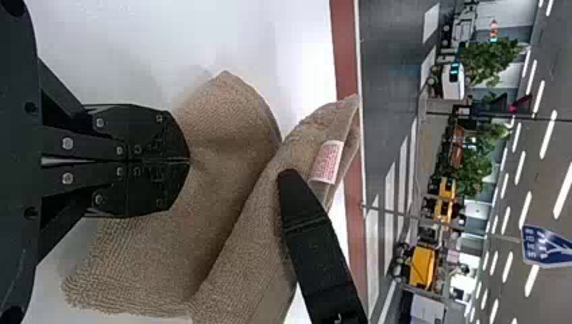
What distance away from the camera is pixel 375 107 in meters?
3.678

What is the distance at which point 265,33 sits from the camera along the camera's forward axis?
0.288 m

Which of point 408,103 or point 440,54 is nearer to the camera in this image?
point 408,103

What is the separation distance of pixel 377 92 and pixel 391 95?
768 mm

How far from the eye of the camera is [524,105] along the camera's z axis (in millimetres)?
5275

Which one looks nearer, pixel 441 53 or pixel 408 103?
pixel 408 103

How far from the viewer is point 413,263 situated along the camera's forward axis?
21.467ft

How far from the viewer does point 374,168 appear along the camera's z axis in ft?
13.022

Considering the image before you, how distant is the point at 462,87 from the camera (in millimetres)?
6135

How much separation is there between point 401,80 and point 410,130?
1.448 meters

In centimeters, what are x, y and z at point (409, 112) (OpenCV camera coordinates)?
(231.5, -90.2, 547.0)

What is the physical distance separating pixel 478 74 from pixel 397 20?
487.2 centimetres

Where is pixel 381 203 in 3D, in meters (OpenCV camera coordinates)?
(1.469, 0.656, 4.515)

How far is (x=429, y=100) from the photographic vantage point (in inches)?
252.15

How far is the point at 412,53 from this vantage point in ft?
16.428

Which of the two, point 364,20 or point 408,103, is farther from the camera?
point 408,103

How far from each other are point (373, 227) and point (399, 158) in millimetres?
1548
